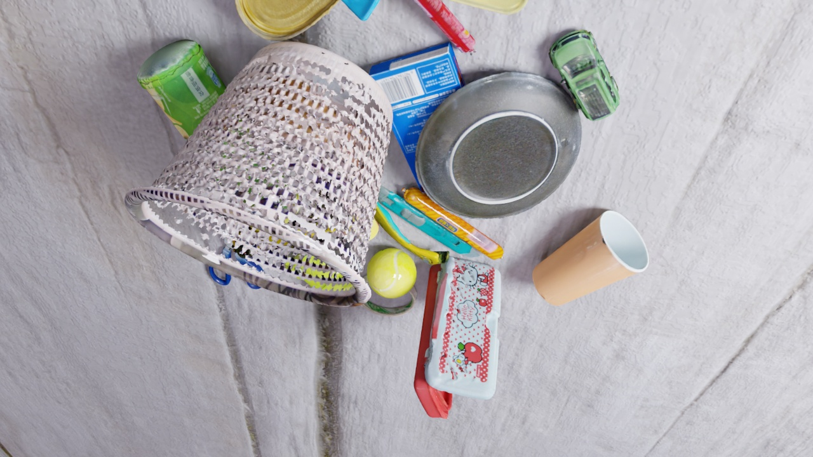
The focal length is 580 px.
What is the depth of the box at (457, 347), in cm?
70.9
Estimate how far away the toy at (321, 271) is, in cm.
80.8
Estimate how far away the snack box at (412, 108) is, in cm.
61.3
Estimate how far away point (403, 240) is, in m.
0.707
